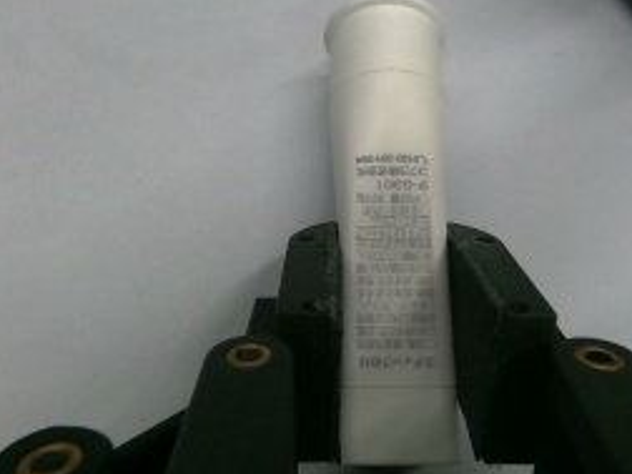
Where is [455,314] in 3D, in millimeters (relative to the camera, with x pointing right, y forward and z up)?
(22, 84, -12)

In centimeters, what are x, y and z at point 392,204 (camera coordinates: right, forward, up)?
(1.3, 8.9, 0.5)

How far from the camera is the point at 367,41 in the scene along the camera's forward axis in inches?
3.79

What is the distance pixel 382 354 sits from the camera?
8.3 centimetres

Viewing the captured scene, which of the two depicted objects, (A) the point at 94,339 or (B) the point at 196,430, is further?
(A) the point at 94,339

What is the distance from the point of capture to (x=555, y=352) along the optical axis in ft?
0.220

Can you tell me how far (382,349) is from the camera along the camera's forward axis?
83mm

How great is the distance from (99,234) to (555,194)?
0.338ft

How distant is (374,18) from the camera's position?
9.7cm

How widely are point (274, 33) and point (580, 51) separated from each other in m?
0.079

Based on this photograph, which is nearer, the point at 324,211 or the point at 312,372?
the point at 312,372

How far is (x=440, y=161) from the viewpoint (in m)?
0.092

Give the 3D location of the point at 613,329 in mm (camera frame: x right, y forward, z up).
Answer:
(62, 110, -19)

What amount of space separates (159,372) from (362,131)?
0.207 feet

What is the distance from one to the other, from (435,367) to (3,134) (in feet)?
0.378

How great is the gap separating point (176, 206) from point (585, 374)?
91 mm

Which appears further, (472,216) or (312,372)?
(472,216)

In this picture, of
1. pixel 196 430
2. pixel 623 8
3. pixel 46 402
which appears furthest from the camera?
pixel 623 8

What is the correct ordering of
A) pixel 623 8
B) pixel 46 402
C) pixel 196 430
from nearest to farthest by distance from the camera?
pixel 196 430, pixel 46 402, pixel 623 8

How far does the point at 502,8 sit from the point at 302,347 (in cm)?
11.5

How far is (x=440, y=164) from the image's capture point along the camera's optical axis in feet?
0.303

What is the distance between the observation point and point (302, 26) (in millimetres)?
142

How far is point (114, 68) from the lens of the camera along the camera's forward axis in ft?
0.456
